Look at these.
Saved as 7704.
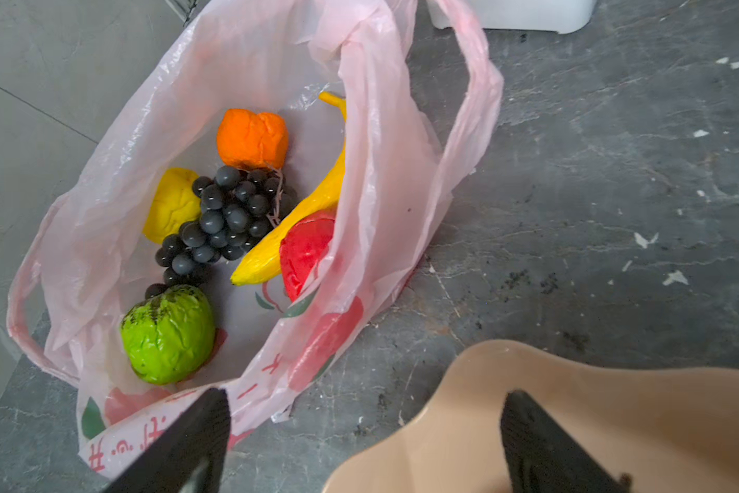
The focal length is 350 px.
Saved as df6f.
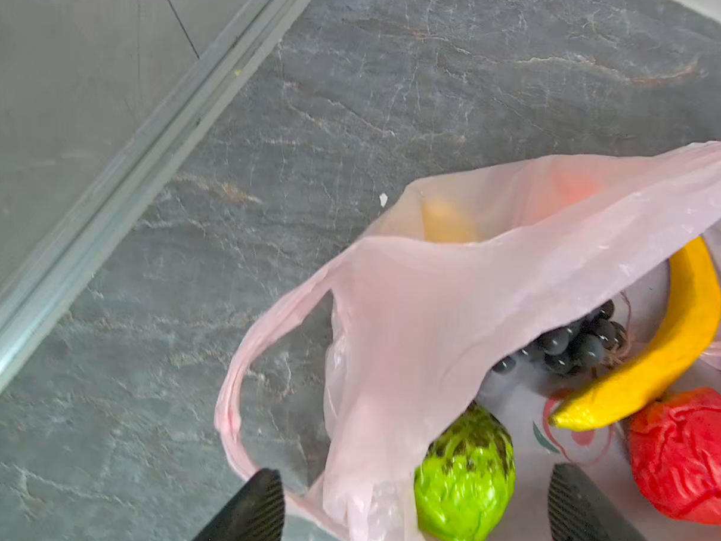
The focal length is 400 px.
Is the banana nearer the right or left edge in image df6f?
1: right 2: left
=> 1
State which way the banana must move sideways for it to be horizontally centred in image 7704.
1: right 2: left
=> 1
